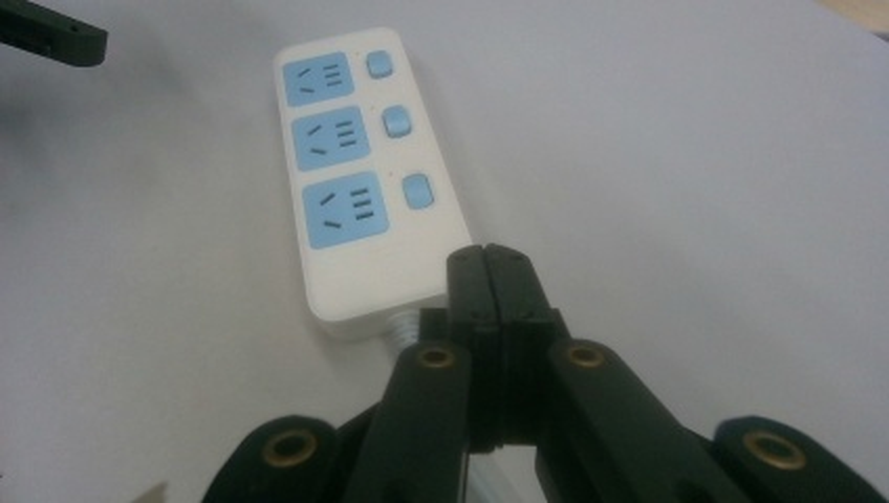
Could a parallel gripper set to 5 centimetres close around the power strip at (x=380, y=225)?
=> No.
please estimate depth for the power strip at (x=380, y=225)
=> 7.7 inches.
